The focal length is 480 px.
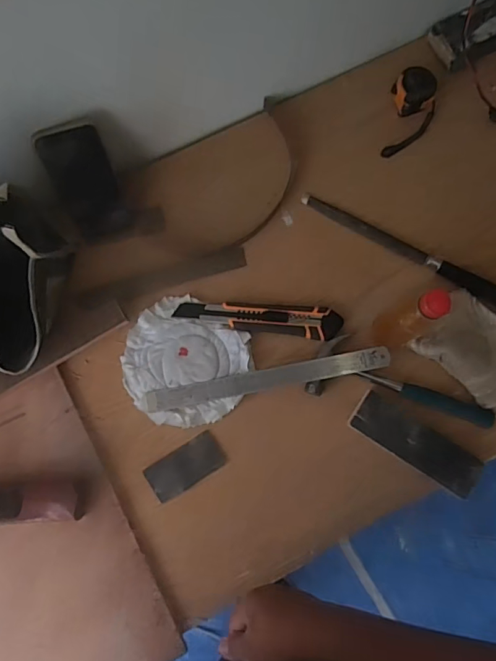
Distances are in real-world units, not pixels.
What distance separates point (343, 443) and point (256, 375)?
0.486 ft

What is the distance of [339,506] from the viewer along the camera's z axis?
640 mm

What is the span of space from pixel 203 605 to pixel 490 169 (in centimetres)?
72.4

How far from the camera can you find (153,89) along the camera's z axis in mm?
663

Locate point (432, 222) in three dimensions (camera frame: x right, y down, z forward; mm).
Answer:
(268, -157, 702)

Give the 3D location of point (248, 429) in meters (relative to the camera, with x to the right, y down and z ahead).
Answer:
(0.001, 0.134, 0.656)

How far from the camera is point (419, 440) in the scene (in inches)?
25.08

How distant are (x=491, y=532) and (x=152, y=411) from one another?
1040mm

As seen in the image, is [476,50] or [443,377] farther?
[476,50]

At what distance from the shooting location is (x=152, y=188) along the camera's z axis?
723 mm

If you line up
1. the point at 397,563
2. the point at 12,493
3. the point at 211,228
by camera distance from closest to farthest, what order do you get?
the point at 12,493
the point at 211,228
the point at 397,563

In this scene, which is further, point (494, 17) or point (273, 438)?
point (494, 17)

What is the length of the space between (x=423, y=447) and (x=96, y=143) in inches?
22.49

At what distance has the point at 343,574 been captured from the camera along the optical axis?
1.203 m

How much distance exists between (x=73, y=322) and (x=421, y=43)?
679mm

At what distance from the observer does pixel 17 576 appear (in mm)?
615

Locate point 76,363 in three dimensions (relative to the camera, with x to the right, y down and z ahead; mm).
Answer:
(-238, 46, 672)

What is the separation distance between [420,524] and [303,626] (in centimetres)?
92.0

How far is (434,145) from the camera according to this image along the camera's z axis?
2.380 ft

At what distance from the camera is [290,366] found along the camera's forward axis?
659 millimetres

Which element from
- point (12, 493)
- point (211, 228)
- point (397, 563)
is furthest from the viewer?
point (397, 563)

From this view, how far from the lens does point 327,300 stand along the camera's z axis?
686mm
